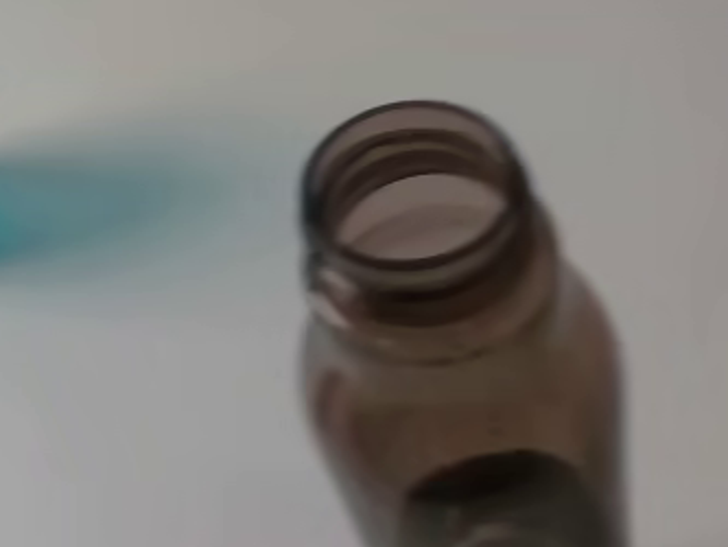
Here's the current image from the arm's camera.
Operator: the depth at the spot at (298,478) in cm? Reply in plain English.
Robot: The range from the camera to the spot at (298,478) is 45.8 cm.
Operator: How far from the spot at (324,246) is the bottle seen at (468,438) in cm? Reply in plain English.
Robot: A straight line from the bottle seen at (468,438) to the spot at (324,246) would be 4.9 cm long.
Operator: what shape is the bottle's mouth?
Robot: It's a round opening with a circular rim.
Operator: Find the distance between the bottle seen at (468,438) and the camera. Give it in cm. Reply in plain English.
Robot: The camera sees the bottle seen at (468,438) at a depth of 25.3 cm.
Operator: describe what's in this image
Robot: An open, see-through brownish bottle against a plain pale background, with a blurry teal shape at the left edge.
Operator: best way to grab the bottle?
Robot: Grip around the neck, keep it upright.
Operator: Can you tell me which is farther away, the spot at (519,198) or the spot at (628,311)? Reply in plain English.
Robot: Of the spot at (519,198) and the spot at (628,311), the camera is farther from the spot at (628,311).
